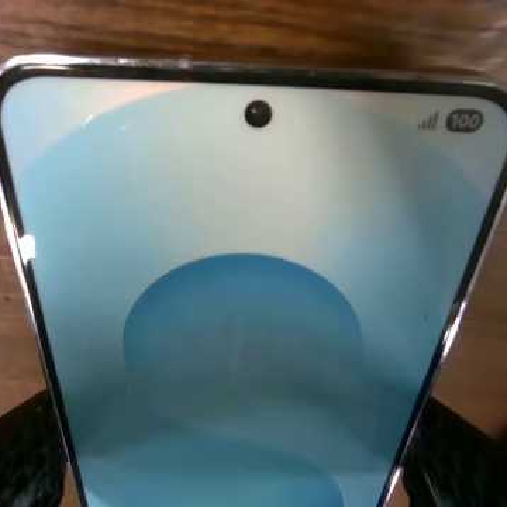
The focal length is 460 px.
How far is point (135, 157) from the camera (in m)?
0.061
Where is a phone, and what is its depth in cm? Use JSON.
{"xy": [252, 206], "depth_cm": 6.4}
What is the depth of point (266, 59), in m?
0.066
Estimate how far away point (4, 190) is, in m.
0.063
